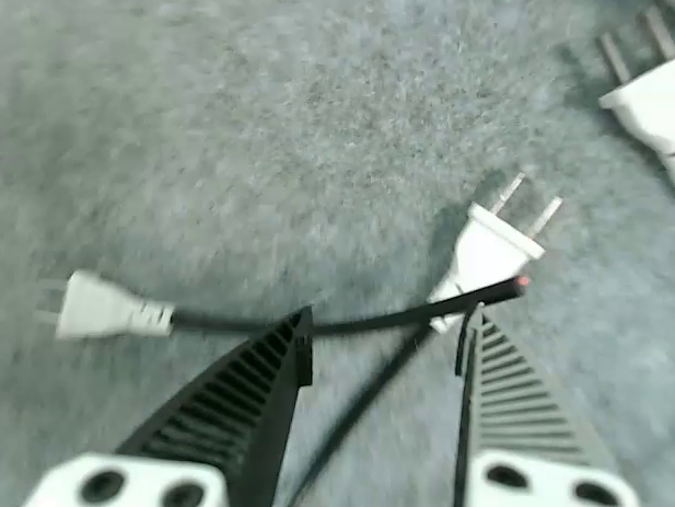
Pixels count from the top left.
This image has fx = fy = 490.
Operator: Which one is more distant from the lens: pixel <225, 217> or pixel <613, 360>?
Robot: Pixel <225, 217>, I'd say.
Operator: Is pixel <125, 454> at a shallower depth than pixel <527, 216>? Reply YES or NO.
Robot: YES
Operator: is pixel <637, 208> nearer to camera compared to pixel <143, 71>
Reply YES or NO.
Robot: YES
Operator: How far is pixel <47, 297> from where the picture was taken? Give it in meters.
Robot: 0.193 m or so.
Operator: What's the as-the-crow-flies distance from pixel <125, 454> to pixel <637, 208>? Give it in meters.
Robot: Somewhere around 0.144 m.
